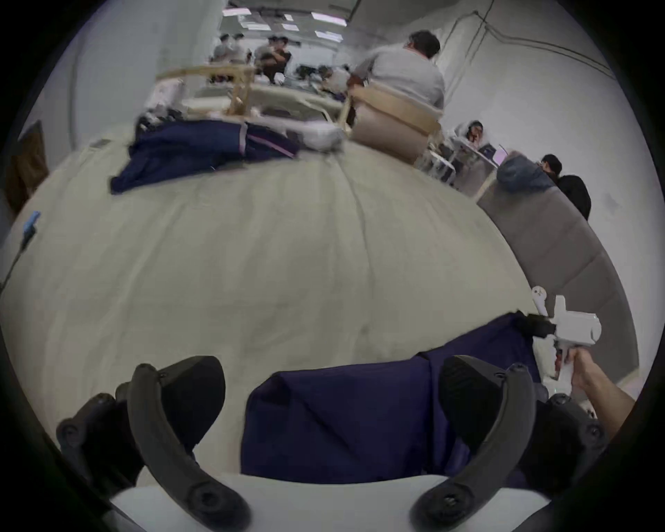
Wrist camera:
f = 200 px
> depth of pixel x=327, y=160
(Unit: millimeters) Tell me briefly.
Seen from the camera, pixel x=327, y=160 lies at a depth of 437 mm.
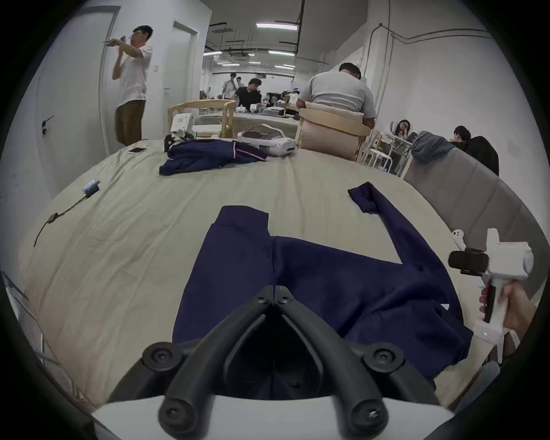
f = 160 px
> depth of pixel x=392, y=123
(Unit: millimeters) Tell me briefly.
Seen from the camera, pixel x=392, y=123 lies at a depth of 2179 mm.
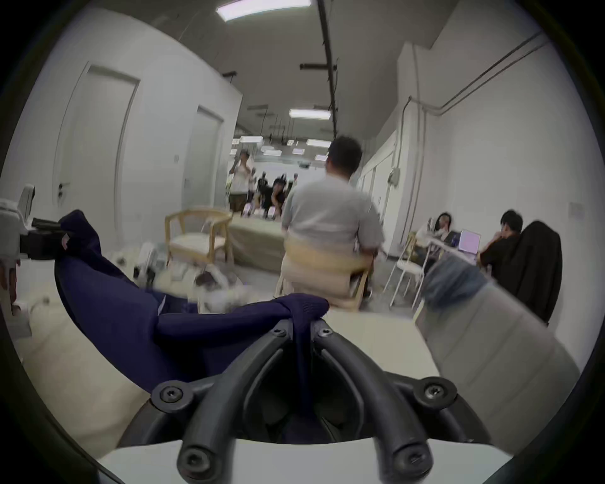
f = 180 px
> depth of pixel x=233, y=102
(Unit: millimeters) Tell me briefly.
Seen from the camera, pixel x=233, y=102 lies at a depth of 2822 mm.
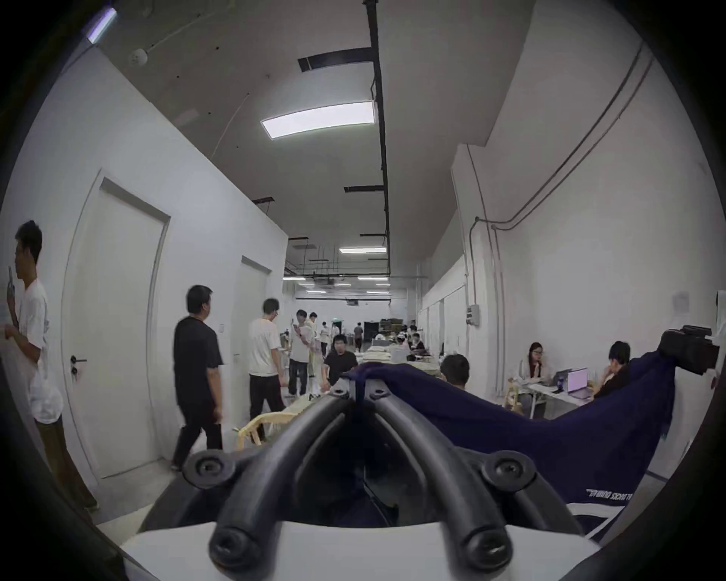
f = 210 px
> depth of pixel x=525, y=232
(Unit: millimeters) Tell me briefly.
Seen from the camera, pixel x=525, y=232 lies at a depth of 2807 mm.
